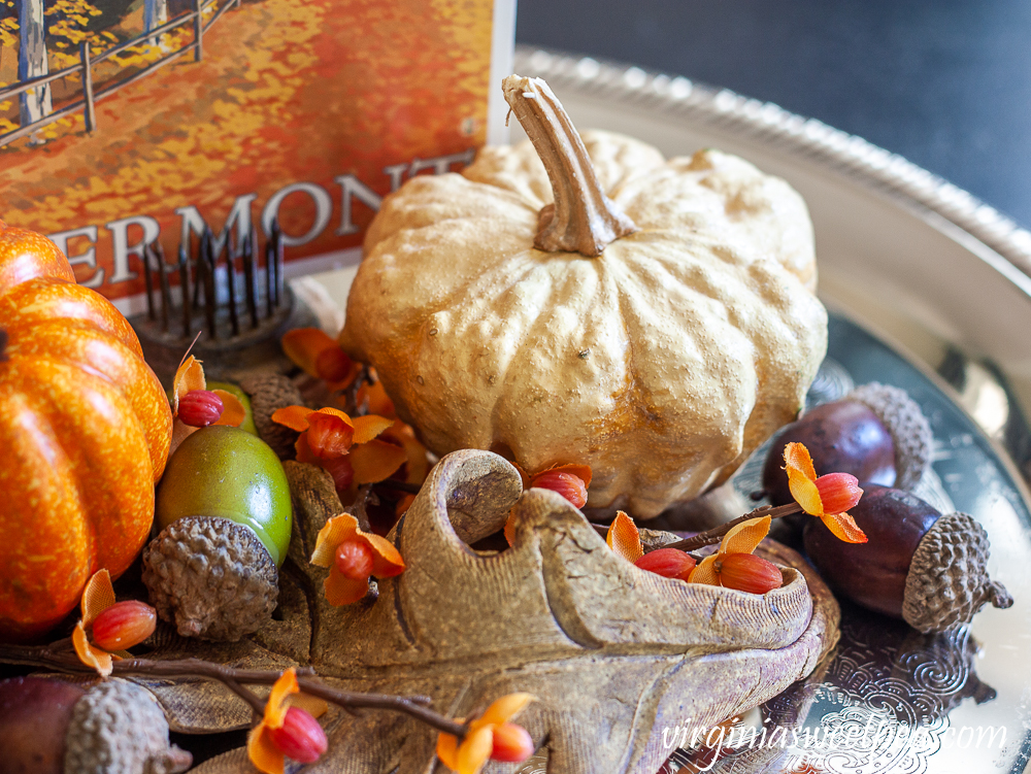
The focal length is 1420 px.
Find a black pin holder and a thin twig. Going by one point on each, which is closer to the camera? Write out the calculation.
Black pin holder: at (217, 305), depth ≈ 29.8 cm
Thin twig: at (727, 527), depth ≈ 24.1 cm
Comparison: 24.1 < 29.8
Closer: thin twig
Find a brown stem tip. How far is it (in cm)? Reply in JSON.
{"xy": [566, 174], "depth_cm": 25.6}
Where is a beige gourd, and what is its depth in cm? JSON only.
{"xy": [592, 306], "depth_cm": 25.2}
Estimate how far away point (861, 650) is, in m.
0.259
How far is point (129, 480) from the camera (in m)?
0.220
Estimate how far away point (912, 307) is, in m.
0.349
